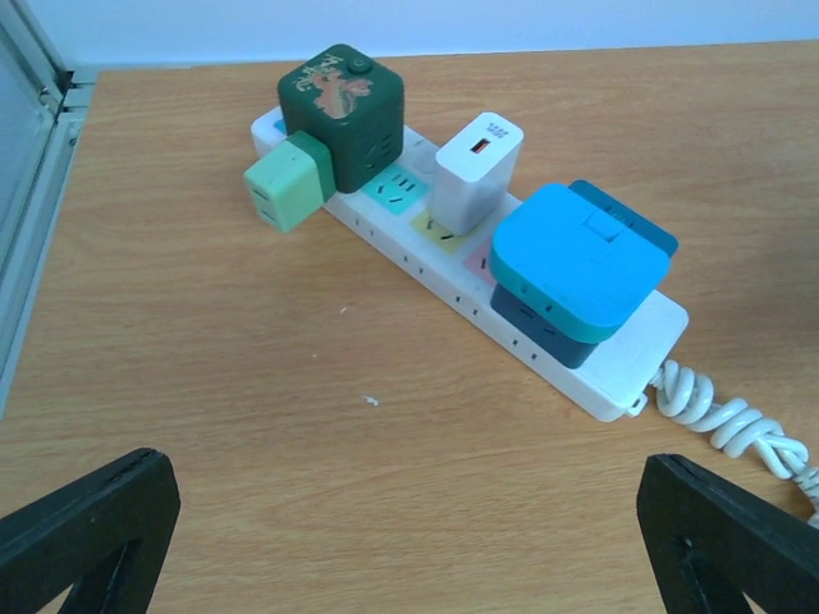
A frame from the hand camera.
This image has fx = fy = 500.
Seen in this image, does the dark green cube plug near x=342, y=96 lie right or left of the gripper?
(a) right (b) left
b
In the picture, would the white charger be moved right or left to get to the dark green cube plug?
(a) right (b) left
b
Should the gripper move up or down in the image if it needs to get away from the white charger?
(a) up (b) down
b
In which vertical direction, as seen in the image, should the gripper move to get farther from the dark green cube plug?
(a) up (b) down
b
